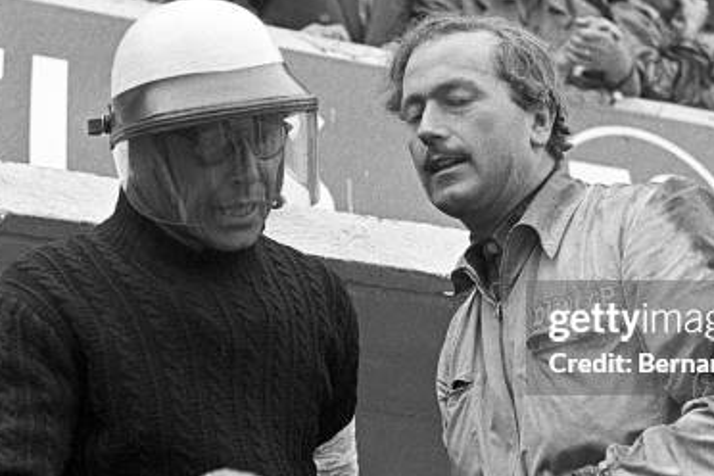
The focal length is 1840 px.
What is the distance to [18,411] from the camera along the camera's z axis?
2.22m

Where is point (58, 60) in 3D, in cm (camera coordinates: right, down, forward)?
(-74, -44, 462)

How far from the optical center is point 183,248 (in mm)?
2426

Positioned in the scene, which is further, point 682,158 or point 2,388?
point 682,158

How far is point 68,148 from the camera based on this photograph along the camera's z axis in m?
4.46

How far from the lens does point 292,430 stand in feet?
7.99

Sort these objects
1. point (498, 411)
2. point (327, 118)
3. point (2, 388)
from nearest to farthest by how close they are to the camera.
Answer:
point (2, 388) → point (498, 411) → point (327, 118)

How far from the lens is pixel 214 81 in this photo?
243 cm

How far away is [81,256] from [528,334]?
659 mm

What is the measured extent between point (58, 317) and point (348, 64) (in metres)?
2.75

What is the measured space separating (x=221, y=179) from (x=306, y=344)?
0.25m

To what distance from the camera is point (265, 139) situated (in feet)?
8.11

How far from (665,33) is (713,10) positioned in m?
2.32

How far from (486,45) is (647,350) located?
58 cm

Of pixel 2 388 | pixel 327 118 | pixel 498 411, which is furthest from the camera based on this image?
pixel 327 118

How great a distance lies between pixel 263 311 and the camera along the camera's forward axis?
8.02 feet

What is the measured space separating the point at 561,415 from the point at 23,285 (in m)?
0.76

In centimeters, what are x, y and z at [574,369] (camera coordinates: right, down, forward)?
(30, 18, 255)

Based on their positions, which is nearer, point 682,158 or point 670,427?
point 670,427

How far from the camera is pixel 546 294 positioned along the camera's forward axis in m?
2.65

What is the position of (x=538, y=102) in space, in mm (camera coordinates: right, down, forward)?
(277, -207, 2807)

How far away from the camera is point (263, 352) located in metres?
2.41

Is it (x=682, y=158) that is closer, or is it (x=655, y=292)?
(x=655, y=292)
